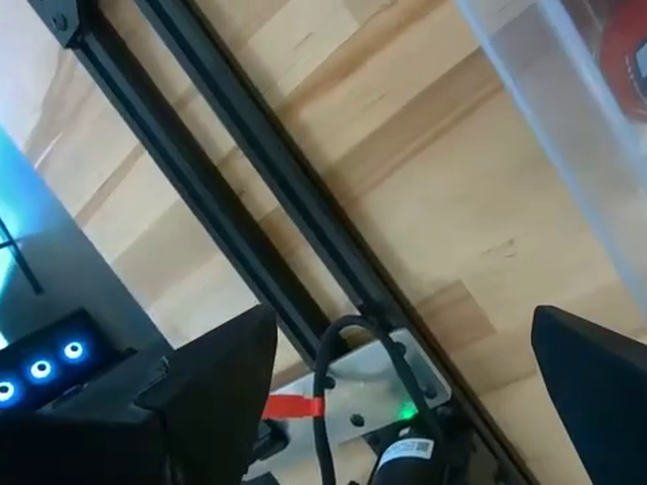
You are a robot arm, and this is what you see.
Could you work out the distance between pixel (491,171) and pixel (452,80) in inches? Round it. Spell it out.
Answer: Two inches.
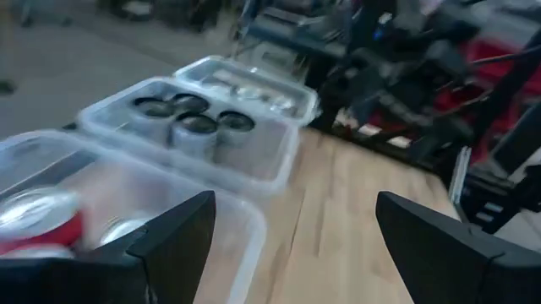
Could you work out the distance between pixel (352,256) and pixel (23,122) in inches? Round it. Spell it out.
Answer: Eighty-three inches.
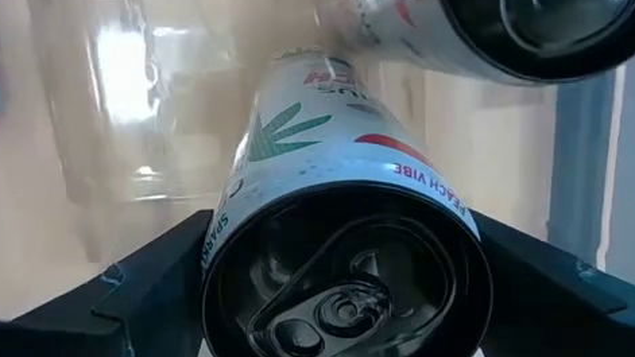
Could you work out the distance between pixel (491,123) and pixel (215,318) in inches? Round it. Spell it out.
Answer: Nine inches.
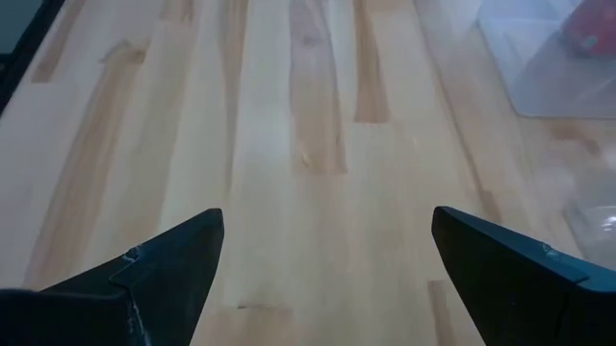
Could you work out the distance between pixel (155,227) and pixel (73,109) in inches? Round it. Spell it out.
Answer: Five inches.
